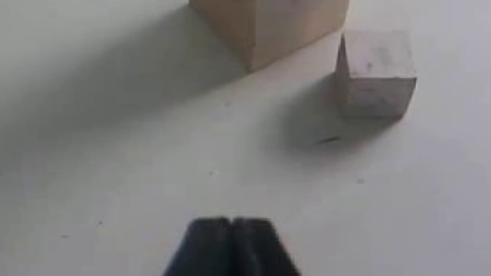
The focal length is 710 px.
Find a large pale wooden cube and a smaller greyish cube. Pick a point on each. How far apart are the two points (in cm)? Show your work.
Large pale wooden cube: pixel (269, 2), depth: about 42.7 cm
Smaller greyish cube: pixel (374, 70), depth: about 42.1 cm
Offset in the image plane: about 7.4 cm
Depth offset = 42.7 - 42.1 = 0.6 cm
Straight-line distance = sqrt(offset in the image plane^2 + depth offset^2) = sqrt(7.4^2 + 0.6^2) = 7.4 cm
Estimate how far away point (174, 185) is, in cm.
41.2
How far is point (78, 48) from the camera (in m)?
0.481
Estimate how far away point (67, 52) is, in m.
0.478
